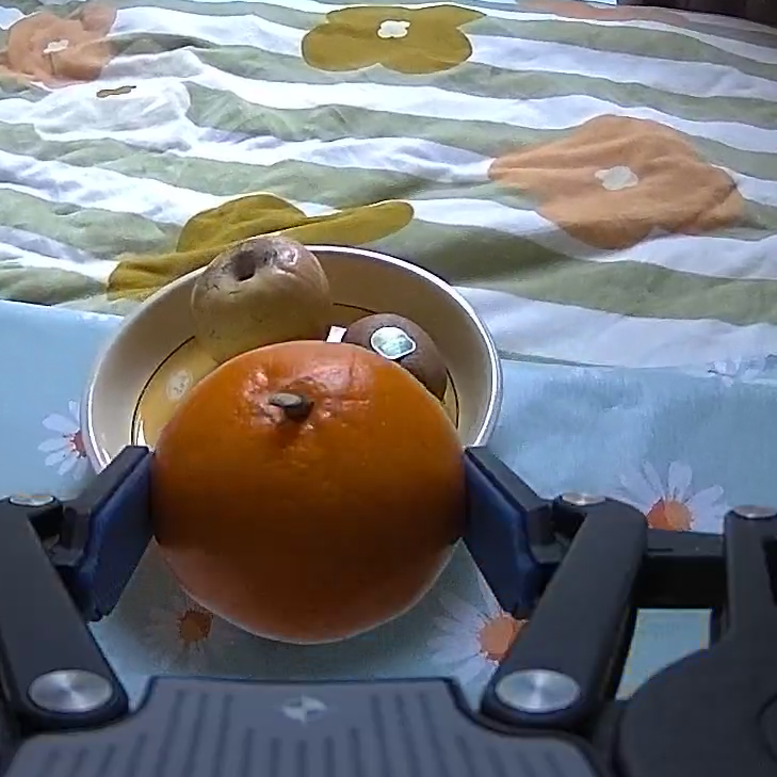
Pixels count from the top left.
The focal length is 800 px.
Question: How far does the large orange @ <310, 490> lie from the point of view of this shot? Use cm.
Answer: approximately 11.4 cm

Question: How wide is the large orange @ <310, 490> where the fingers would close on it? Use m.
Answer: approximately 0.050 m

